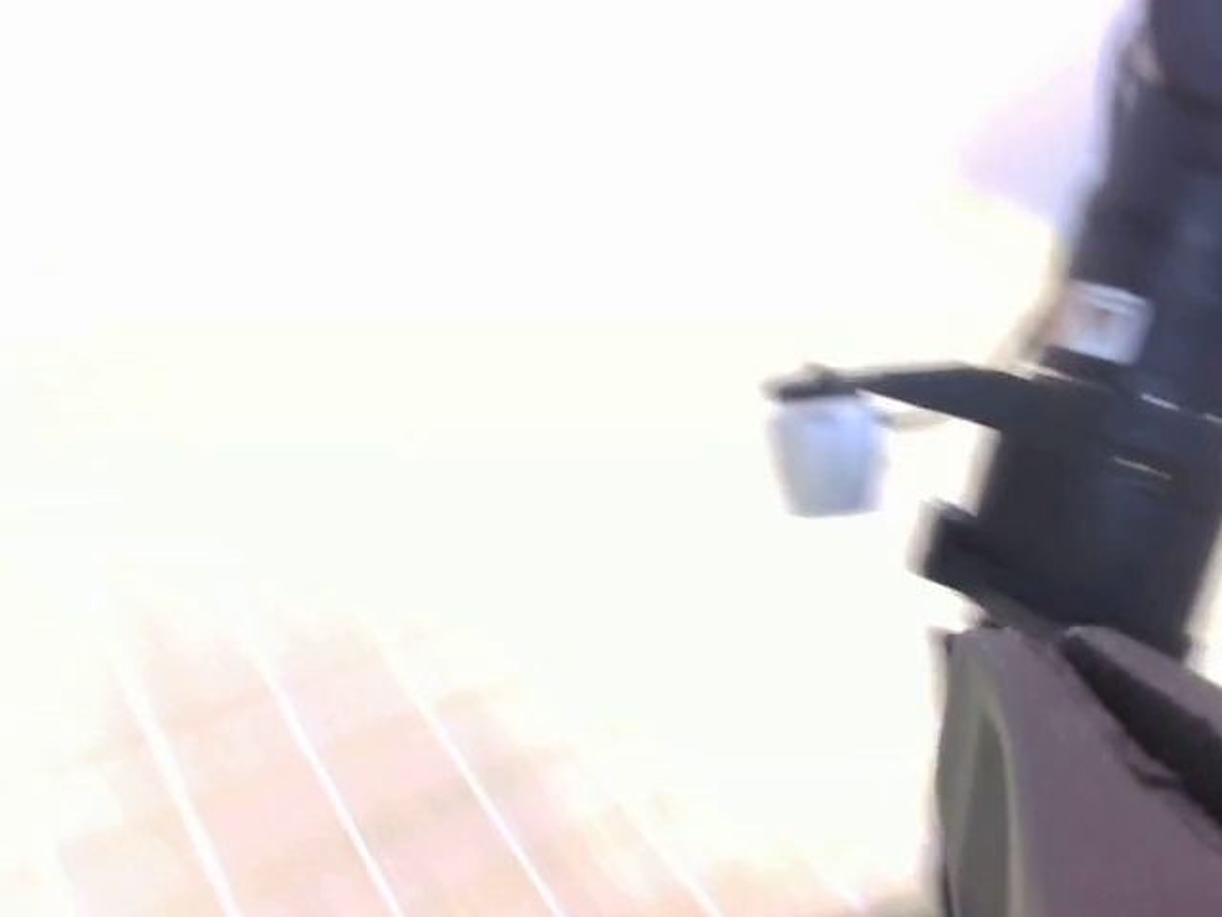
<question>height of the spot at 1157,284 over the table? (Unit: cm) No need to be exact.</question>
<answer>About 27 cm</answer>
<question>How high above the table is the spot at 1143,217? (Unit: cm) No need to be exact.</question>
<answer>About 28 cm</answer>
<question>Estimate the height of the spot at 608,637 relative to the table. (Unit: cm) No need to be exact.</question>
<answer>About 0 cm</answer>
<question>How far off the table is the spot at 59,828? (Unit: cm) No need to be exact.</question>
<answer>About 0 cm</answer>
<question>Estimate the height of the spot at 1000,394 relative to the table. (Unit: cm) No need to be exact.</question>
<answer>About 24 cm</answer>
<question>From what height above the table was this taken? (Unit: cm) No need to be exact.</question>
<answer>About 37 cm</answer>
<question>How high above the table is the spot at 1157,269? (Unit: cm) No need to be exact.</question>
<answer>About 27 cm</answer>
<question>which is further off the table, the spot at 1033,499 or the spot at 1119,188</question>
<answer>The spot at 1119,188</answer>
